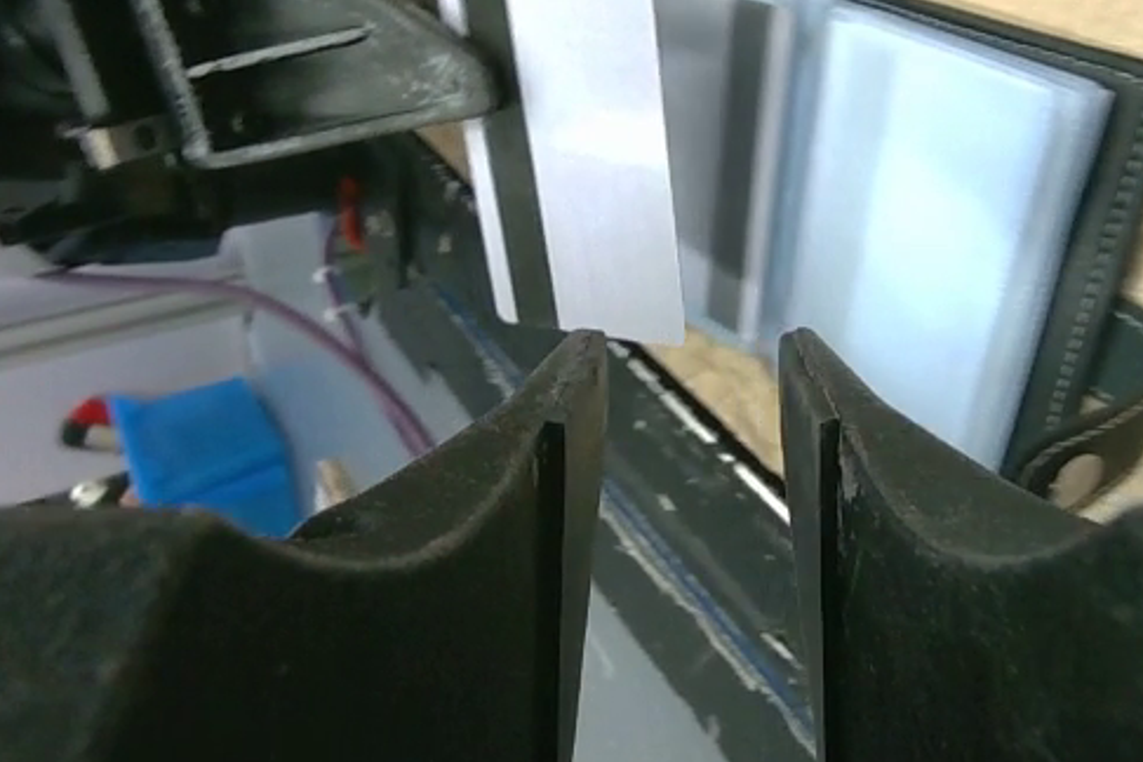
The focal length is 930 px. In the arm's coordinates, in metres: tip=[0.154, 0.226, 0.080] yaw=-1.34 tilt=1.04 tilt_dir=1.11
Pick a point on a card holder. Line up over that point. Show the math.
Card holder: pixel (1104, 353)
Spot straight below the gripper: (942, 266)
Error right in the picture ≈ 0.033 m
Error up in the picture ≈ -0.010 m
Picture right, in the arm's axes = (cos(yaw), sin(yaw)) = (cos(-1.34), sin(-1.34)) = (0.229, -0.973)
Picture up, in the arm's axes = (-sin(yaw), cos(yaw)) = (0.973, 0.229)
Move = error right × picture right + error up × picture up = 0.033 × (0.229, -0.973) + (-0.010) × (0.973, 0.229) = (-0.002, -0.034) m
Goal = tip + move = (0.154, 0.226) + (-0.002, -0.034) = (0.152, 0.192) m
Length of the move = √((-0.002)² + (-0.034)²) = 0.034 m
Lined up already (within 0.02 m)? 0.034 ≥ 0.02, so no
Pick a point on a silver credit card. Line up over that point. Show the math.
Silver credit card: pixel (572, 158)
Spot straight below the gripper: (942, 266)
Error right in the picture ≈ -0.071 m
Error up in the picture ≈ 0.016 m
Picture right, in the arm's axes = (cos(yaw), sin(yaw)) = (cos(-1.34), sin(-1.34)) = (0.229, -0.973)
Picture up, in the arm's axes = (-sin(yaw), cos(yaw)) = (0.973, 0.229)
Move = error right × picture right + error up × picture up = -0.071 × (0.229, -0.973) + 0.016 × (0.973, 0.229) = (-0.001, 0.073) m
Goal = tip + move = (0.154, 0.226) + (-0.001, 0.073) = (0.153, 0.299) m
Length of the move = √((-0.001)² + 0.073²) = 0.073 m
Lined up already (within 0.02 m)? 0.073 ≥ 0.02, so no
